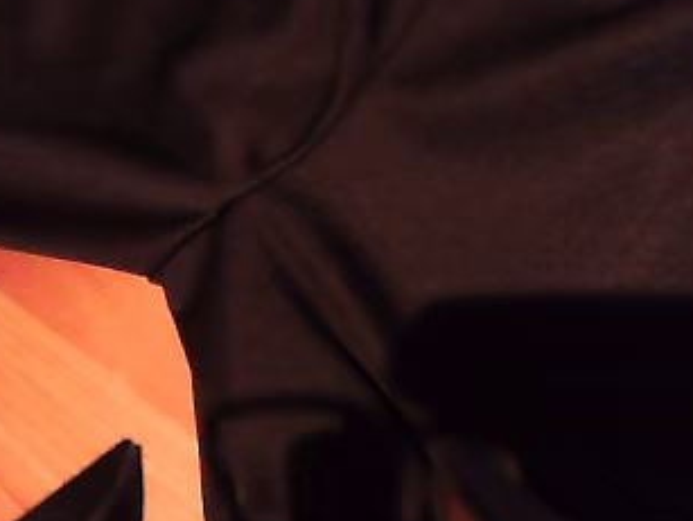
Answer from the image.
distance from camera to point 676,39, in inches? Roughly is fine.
about 11 in
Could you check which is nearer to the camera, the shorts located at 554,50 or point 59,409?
the shorts located at 554,50
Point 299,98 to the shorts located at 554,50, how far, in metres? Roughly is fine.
about 0.07 m
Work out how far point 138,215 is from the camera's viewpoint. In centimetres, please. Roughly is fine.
about 32 cm
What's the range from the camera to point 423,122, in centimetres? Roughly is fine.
about 29 cm
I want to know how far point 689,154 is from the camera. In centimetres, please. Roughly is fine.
about 26 cm
